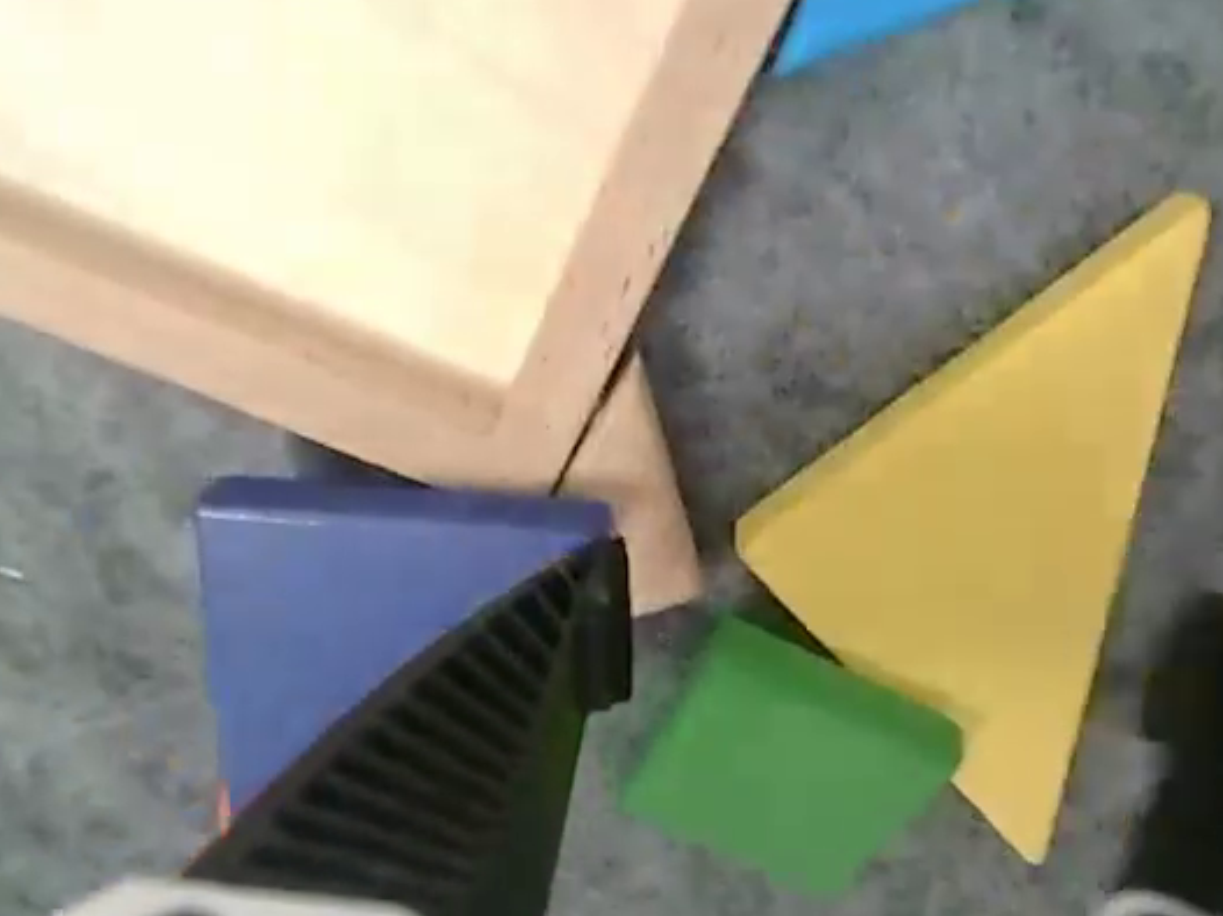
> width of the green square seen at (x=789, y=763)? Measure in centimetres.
Around 3.7 cm across.
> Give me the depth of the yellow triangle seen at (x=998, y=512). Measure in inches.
5.2 in or so.
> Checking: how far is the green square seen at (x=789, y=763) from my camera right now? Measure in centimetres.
Roughly 14.1 cm from the viewpoint.
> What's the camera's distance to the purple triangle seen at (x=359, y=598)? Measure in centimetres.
The purple triangle seen at (x=359, y=598) sits about 12.4 cm away.
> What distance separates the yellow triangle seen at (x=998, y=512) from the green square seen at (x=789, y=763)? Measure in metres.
It comes to 0.044 m.
